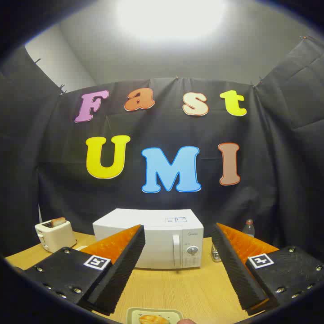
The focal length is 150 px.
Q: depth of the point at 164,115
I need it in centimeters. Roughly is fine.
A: 91 cm
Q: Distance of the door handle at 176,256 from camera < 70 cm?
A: yep
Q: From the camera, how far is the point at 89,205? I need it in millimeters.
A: 811 mm
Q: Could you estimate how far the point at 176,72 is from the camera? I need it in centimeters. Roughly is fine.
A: 186 cm
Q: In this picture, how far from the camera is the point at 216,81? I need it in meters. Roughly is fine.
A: 0.97 m
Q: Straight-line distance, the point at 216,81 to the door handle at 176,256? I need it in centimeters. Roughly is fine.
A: 132 cm
